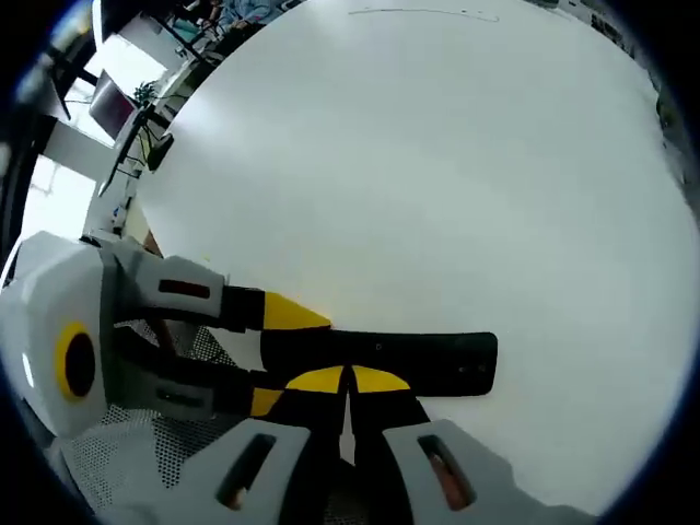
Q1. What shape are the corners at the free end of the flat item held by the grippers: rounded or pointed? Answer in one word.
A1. Rounded

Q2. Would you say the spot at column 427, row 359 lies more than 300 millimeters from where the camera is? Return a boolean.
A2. False

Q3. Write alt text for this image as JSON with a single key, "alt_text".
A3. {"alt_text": "Fisheye view of two grey grippers with black and yellow fingers holding a flat black object above a white tabletop"}

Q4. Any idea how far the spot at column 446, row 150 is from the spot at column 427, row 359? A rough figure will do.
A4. A string stretched from the spot at column 446, row 150 to the spot at column 427, row 359 would measure 142 millimeters.

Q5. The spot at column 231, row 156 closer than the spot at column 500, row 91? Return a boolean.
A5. False

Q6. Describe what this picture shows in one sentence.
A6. Two robot grippers with yellow and black fingertips hold a long, flat black object over a white surface, with windows and room clutter in the background.

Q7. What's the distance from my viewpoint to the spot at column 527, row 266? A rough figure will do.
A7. The camera's distance to the spot at column 527, row 266 comes out to 112 millimeters.

